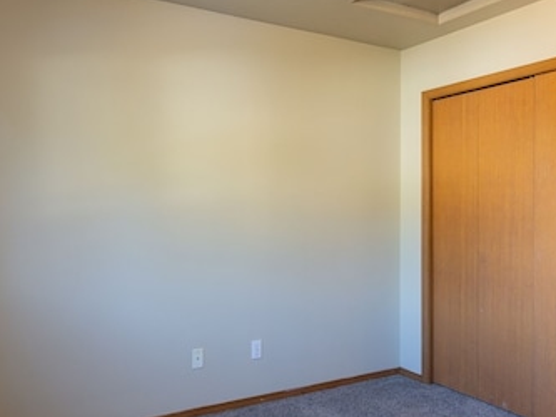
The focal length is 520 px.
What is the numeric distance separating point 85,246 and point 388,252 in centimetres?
208

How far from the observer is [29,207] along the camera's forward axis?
2.60m

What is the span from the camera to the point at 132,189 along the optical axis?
2845mm

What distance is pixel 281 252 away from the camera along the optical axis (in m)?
3.33

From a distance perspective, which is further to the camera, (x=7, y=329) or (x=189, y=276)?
(x=189, y=276)

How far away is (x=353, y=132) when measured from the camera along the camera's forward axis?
361 centimetres

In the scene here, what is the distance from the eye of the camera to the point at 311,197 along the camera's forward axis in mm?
3439

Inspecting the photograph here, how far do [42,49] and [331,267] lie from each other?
7.04ft

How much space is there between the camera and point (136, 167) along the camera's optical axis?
2.85m

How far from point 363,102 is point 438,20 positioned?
2.34ft

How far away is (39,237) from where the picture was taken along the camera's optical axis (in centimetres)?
262

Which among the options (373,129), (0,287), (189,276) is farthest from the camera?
(373,129)

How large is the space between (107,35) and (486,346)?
288 cm

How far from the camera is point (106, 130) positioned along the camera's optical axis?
2776 millimetres

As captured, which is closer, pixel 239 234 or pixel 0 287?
pixel 0 287

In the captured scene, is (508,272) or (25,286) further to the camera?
(508,272)

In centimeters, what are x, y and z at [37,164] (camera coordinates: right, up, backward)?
(-120, 22, -261)

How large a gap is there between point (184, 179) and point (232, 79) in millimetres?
690

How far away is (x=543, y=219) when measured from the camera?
291 centimetres

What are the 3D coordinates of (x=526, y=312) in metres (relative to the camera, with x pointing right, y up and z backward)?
(1.45, -0.61, -2.99)

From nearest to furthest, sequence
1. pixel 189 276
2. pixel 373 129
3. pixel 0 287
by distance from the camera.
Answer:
pixel 0 287 < pixel 189 276 < pixel 373 129

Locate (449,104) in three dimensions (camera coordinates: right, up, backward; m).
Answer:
(1.16, 0.70, -3.48)

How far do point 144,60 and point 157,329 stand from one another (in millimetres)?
1495
